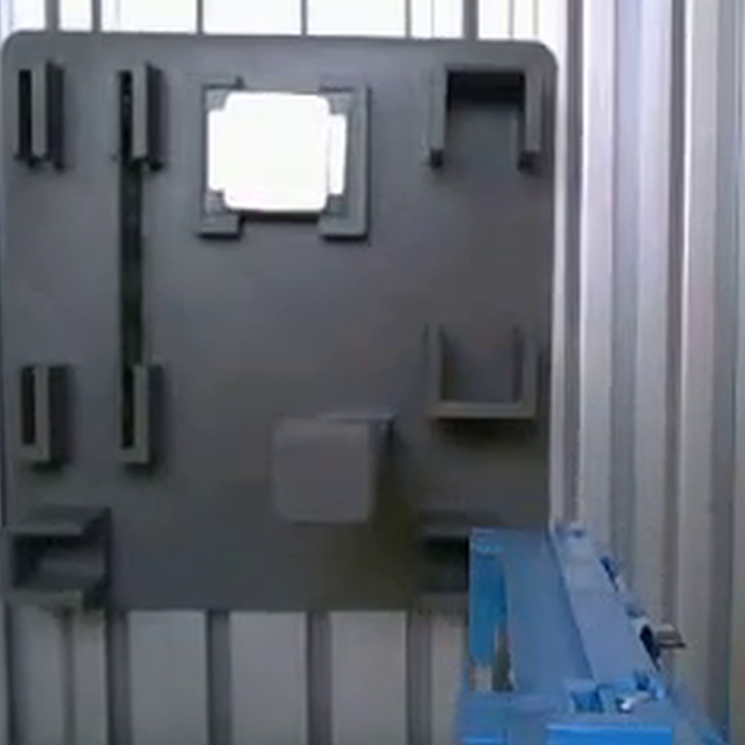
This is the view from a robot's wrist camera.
**Distance of the small square chip from the lens? Reply in plain English.**
Its depth is about 46.1 cm.

**For a two-finger grasp, how wide is the fixture plate? Reply in plain English.**
Close to 20.7 cm.

**Need depth of the fixture plate from the camera. Reply in plain English.**
It's 47.2 cm away.

